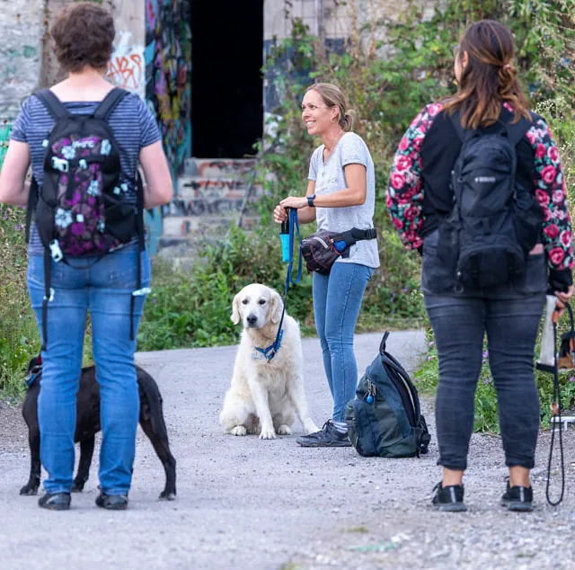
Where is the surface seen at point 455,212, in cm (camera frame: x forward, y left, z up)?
(817, -65, 28)

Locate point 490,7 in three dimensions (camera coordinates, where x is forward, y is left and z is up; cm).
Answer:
(2603, -251, 342)

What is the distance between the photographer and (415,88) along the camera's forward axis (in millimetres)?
25937

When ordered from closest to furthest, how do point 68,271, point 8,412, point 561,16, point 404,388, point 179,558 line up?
point 179,558
point 68,271
point 404,388
point 8,412
point 561,16

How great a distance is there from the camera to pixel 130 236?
838 cm

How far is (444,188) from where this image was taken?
8.27m

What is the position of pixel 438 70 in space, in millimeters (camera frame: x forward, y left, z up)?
(26672, -1916, 2712)

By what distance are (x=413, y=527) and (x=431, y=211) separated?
1317 mm

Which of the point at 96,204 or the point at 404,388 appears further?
the point at 404,388

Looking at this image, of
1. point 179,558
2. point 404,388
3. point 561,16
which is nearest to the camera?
point 179,558

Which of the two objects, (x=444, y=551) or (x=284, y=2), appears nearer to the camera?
(x=444, y=551)

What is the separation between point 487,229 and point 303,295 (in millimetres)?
15565

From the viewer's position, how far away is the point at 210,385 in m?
17.2

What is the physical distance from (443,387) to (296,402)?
4.95m

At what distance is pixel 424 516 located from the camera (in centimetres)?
827

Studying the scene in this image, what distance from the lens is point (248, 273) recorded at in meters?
24.0

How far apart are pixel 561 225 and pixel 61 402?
6.95 ft

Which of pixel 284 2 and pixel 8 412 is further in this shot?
pixel 284 2

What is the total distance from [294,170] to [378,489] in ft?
55.4

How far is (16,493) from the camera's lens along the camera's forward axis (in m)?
9.58

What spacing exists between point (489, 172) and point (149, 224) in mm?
19364

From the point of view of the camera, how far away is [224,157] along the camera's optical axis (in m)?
37.2

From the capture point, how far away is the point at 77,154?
8156mm
